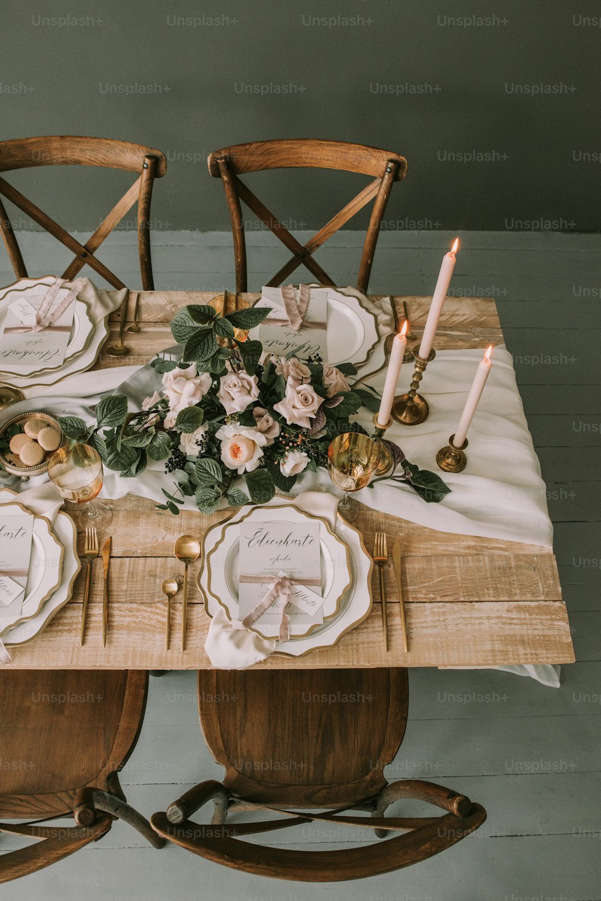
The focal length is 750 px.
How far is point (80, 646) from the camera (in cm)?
124.6
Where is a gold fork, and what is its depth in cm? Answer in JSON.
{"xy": [380, 563], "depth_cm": 132.4}
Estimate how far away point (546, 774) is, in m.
1.78
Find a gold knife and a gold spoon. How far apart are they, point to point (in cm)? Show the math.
Gold knife: at (400, 591), depth ≈ 128.5 cm
Gold spoon: at (187, 558), depth ≈ 131.5 cm
Gap in the image plane ≈ 37.3 cm
Depth gap = 131.5 - 128.5 = 3.0 cm
Distance = √(gap in the image plane² + depth gap²) = √(37.3² + 3.0²) = 37.4 cm
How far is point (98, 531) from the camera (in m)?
1.34
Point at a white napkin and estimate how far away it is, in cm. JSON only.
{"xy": [244, 639], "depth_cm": 123.3}
